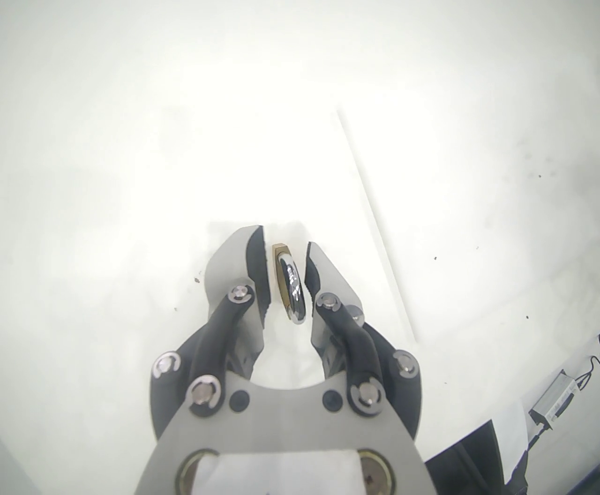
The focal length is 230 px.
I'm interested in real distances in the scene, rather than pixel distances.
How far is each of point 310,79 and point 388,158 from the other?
3.23 inches

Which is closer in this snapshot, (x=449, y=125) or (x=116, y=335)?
(x=116, y=335)

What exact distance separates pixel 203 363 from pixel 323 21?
23.1cm

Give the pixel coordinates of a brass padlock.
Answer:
(291,285)

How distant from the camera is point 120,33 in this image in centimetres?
14.3

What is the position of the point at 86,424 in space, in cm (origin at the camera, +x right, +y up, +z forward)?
(-15.4, -13.4, 15.3)

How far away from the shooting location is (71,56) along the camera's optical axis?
0.139 meters

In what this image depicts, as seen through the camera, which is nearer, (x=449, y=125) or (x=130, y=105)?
(x=130, y=105)

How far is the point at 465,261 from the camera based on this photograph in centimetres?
18.2

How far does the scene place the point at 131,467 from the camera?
15.9 cm

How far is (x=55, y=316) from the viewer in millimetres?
146

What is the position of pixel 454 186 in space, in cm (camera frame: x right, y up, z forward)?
(13.1, 4.9, 17.6)

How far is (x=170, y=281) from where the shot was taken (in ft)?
0.508

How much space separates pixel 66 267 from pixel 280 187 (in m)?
0.158

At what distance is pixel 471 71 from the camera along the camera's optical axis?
174 millimetres

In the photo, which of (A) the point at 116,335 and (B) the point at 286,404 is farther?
(A) the point at 116,335

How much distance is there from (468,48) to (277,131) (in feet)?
0.607

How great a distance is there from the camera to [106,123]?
0.474 feet
